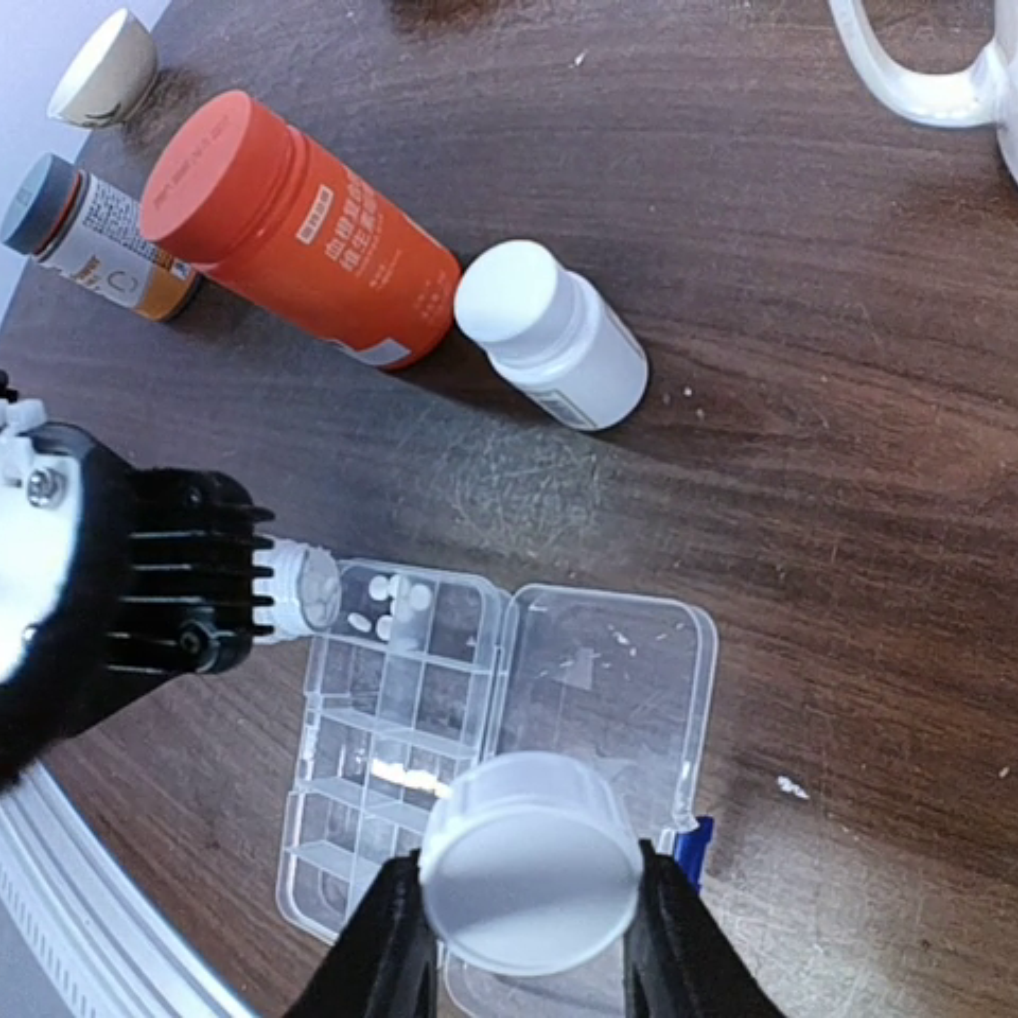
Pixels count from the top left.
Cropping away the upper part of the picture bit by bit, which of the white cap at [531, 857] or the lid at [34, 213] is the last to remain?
the white cap
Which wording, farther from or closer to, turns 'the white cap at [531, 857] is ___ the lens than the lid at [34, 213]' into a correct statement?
closer to
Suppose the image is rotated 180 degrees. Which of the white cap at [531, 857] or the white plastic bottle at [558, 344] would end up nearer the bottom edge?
the white plastic bottle
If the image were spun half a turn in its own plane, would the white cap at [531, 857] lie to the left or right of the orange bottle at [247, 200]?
left
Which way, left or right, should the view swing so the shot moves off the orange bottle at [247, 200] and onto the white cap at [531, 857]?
right
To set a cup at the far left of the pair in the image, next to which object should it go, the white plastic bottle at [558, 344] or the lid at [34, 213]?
the lid
